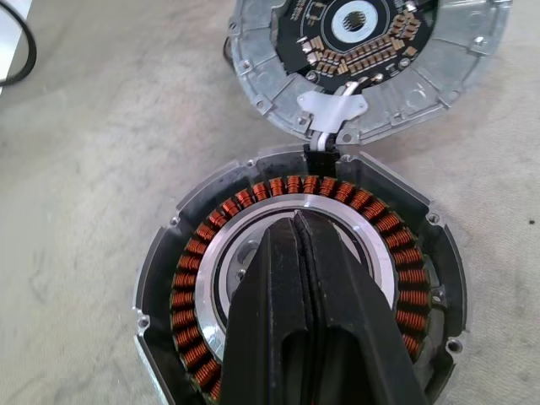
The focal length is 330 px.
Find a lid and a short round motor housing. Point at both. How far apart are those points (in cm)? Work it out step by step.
Lid: at (409, 56), depth ≈ 10.5 cm
Short round motor housing: at (171, 315), depth ≈ 10.6 cm
Gap in the image plane ≈ 11.3 cm
Depth gap = 10.6 − 10.5 = 0.1 cm
Total distance = √(gap in the image plane² + depth gap²) = √(11.3² + 0.1²) = 11.3 cm
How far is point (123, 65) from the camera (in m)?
0.25
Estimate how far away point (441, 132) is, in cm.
14.3
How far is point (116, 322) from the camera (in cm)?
13.6
